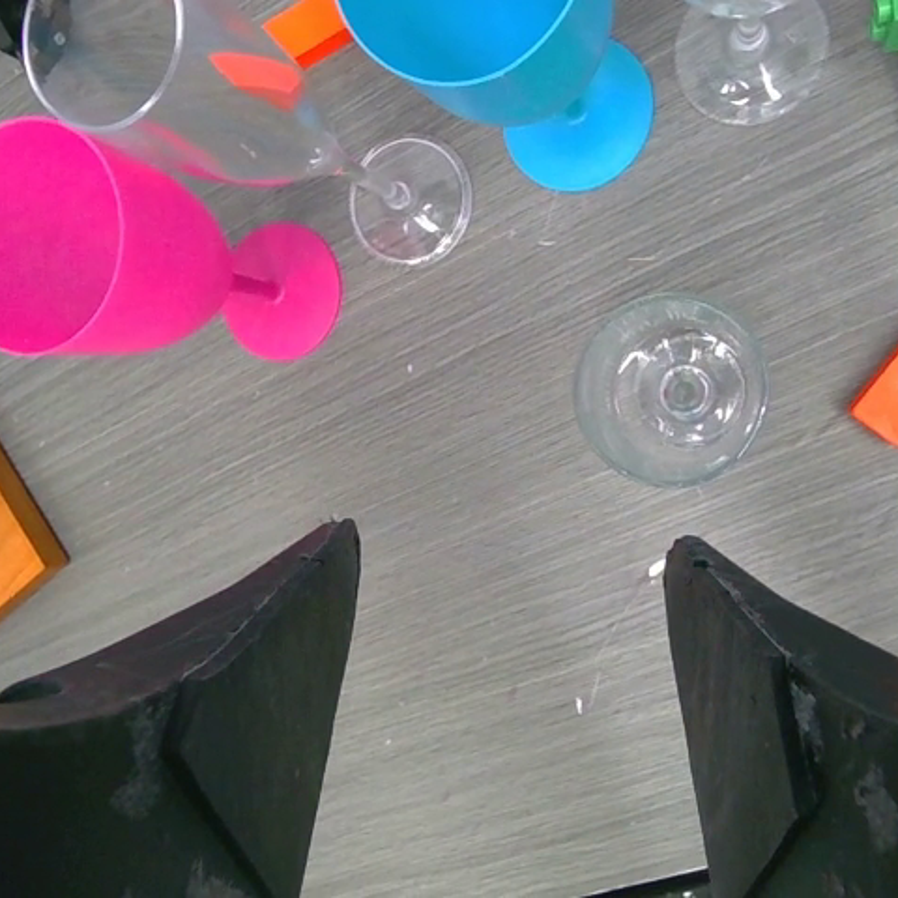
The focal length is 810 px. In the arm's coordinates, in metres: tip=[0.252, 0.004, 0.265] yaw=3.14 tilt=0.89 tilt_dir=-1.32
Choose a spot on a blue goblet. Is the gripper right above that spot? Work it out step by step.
Blue goblet: at (521, 64)
Where the gripper would land: (670, 470)
Gap right in the picture ≈ -0.024 m
Gap up in the picture ≈ 0.126 m
Picture right, in the arm's axes = (cos(yaw), sin(yaw)) = (cos(3.14), sin(3.14)) = (-1.000, 0.002)
Picture up, in the arm's axes = (-sin(yaw), cos(yaw)) = (-0.002, -1.000)
Move = gap right * picture right + gap up * picture up = -0.024 * (-1.000, 0.002) + 0.126 * (-0.002, -1.000) = (0.024, -0.126) m
Target = tip + move = (0.252, 0.004) + (0.024, -0.126) = (0.276, -0.122) m
Distance to move = sqrt(0.024^2 + (-0.126)^2) = 0.128 m
Lined up (within 0.02 m)? 0.128 >= 0.02, so no
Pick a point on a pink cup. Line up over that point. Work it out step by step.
Pink cup: at (90, 266)
Where the gripper would land: (670, 470)
Gap right in the picture ≈ -0.226 m
Gap up in the picture ≈ 0.087 m
Picture right, in the arm's axes = (cos(yaw), sin(yaw)) = (cos(3.14), sin(3.14)) = (-1.000, 0.002)
Picture up, in the arm's axes = (-sin(yaw), cos(yaw)) = (-0.002, -1.000)
Move = gap right * picture right + gap up * picture up = -0.226 * (-1.000, 0.002) + 0.087 * (-0.002, -1.000) = (0.226, -0.087) m
Target = tip + move = (0.252, 0.004) + (0.226, -0.087) = (0.478, -0.083) m
Distance to move = sqrt(0.226^2 + (-0.087)^2) = 0.242 m
Already lined up (within 0.02 m)? 0.242 >= 0.02, so no
